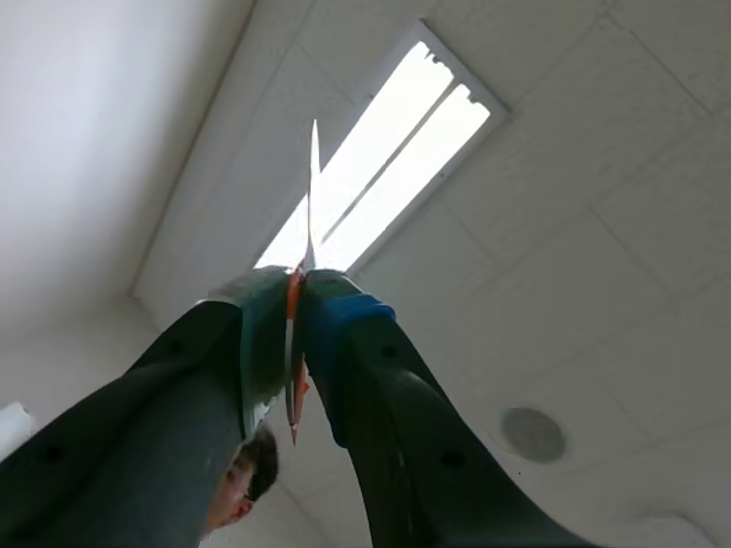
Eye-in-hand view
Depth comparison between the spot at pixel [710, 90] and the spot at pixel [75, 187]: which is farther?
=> The spot at pixel [75, 187].
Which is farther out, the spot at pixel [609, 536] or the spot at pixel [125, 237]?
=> The spot at pixel [125, 237].
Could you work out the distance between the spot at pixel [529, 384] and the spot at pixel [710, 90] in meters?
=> 0.83 meters.
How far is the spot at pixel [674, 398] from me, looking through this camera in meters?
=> 1.29 meters.
